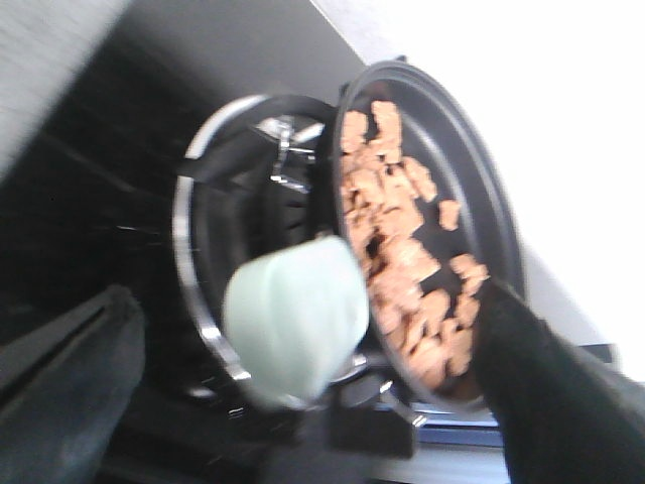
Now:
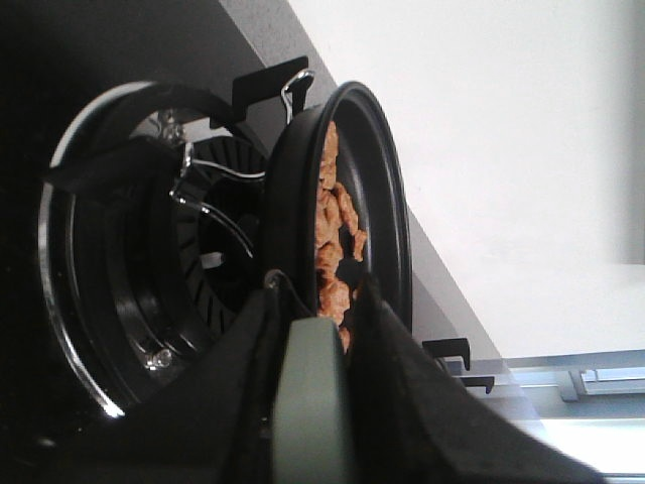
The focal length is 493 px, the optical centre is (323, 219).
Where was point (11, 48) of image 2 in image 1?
[157, 75]
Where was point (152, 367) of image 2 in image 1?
hidden
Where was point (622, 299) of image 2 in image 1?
out of view
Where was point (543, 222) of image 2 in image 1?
out of view
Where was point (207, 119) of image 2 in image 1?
[316, 123]
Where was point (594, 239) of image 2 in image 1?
out of view
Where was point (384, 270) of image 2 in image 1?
[495, 256]
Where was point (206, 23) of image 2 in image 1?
[316, 41]
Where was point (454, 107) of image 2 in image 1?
[582, 94]
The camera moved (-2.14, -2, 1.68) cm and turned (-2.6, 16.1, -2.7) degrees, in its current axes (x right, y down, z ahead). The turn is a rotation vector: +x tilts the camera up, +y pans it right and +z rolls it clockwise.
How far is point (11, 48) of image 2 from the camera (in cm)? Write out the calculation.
In image 1: (157, 75)
Lens distortion: small
Without the rotation = (157, 75) rotated by (2.6, -16.1, 2.7) degrees = (-14, 14)
Shift in y = 14 - 48 = -34 px
Pixels from centre = 14 - 219 = -205 px
Depth = (focal length * move down - pixels from centre * move ahead) / shift = (493 * (-2) - (-205) * 1.68) / (-34) = (-986 - (-344.4)) / (-34) = -641.6 / (-34) = 18.9 cm
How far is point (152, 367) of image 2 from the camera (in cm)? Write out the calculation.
In image 1: hidden, so can't triangulate
Estimated depth: about 20.2 cm
